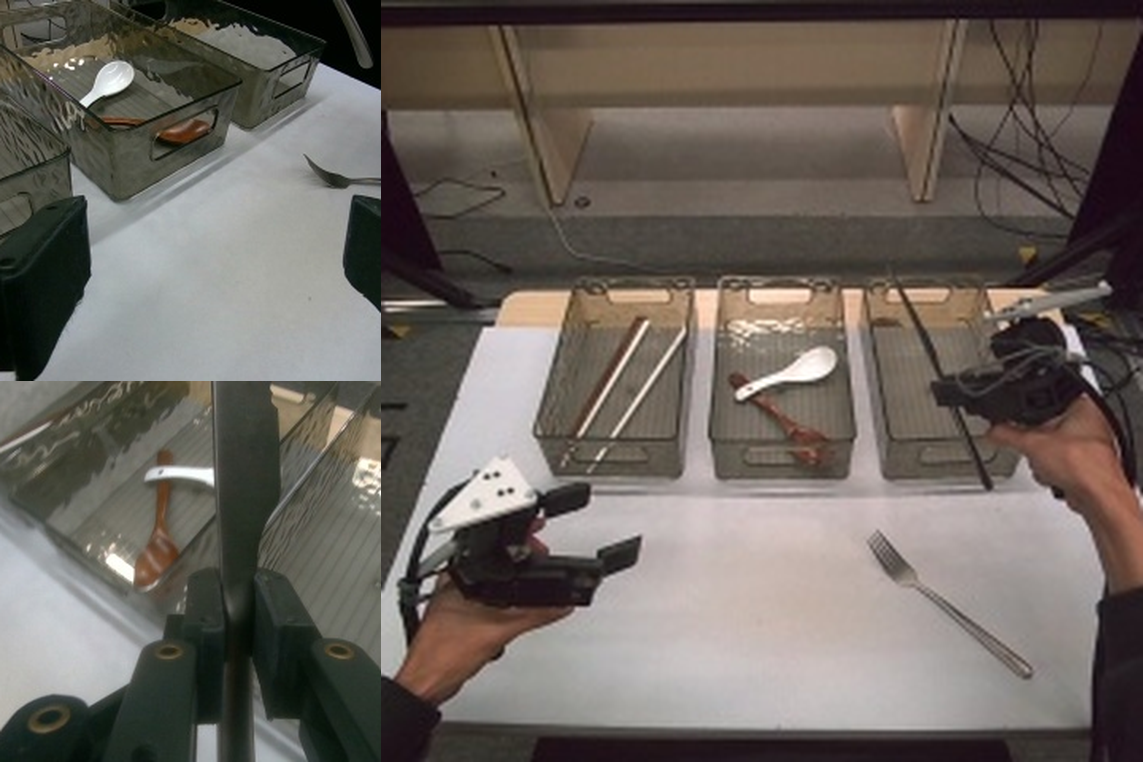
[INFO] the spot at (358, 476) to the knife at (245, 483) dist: 0.293 metres
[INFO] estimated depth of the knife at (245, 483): 0.079 metres
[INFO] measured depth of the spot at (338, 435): 0.258 metres
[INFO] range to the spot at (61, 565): 0.326 metres
